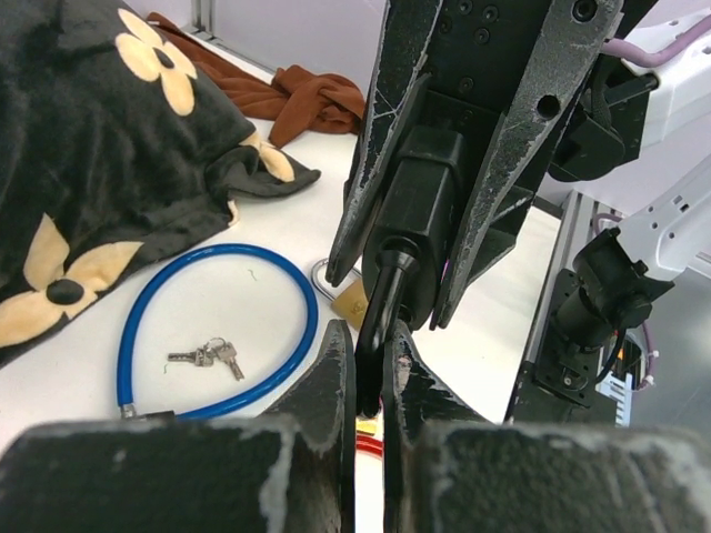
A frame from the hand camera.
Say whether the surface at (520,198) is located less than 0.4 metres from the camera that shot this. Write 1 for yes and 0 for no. 1
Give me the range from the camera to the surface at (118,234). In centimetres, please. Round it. About 49 centimetres
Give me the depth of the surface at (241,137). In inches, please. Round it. About 24 inches
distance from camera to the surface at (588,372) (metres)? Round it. About 0.53 metres
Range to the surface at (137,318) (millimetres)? About 459 millimetres
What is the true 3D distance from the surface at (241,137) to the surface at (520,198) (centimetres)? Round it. About 48 centimetres
